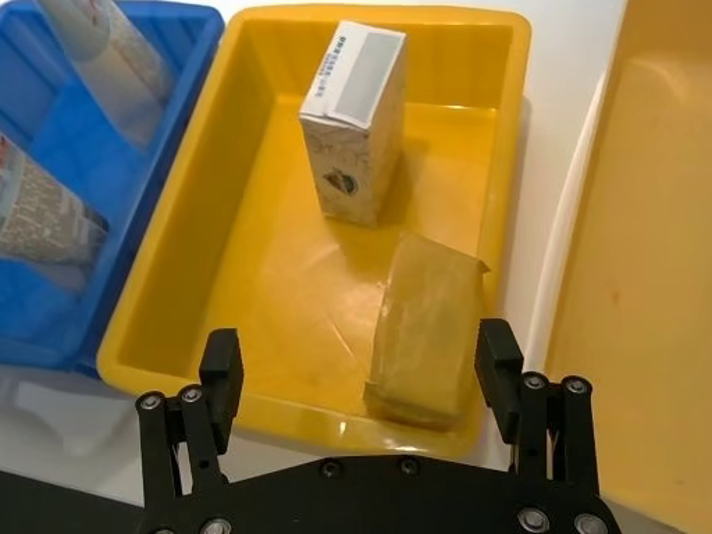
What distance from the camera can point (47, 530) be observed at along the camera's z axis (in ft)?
3.20

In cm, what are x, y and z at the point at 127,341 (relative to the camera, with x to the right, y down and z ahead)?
(-11.2, 3.7, 26.3)

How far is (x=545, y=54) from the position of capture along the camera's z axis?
39.0 centimetres

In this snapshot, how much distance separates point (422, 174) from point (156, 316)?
0.615ft

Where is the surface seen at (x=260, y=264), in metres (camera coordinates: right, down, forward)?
(-0.061, -0.001, 0.347)

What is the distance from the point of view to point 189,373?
31.8 cm

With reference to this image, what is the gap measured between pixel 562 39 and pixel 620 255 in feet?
0.56

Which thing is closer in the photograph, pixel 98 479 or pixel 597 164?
pixel 98 479

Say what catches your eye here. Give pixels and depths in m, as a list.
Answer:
- tan block [426,323]: 0.205 m
- upright beige carton [356,123]: 0.255 m

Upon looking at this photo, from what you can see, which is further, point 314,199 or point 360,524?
point 314,199

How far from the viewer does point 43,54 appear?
15.99 inches

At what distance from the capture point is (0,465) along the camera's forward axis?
1.039ft

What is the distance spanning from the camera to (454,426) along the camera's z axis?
0.22 meters

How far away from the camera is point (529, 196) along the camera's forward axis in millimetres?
349

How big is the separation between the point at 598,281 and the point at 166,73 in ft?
0.93

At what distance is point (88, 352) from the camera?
26.9cm

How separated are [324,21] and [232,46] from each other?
0.190 ft
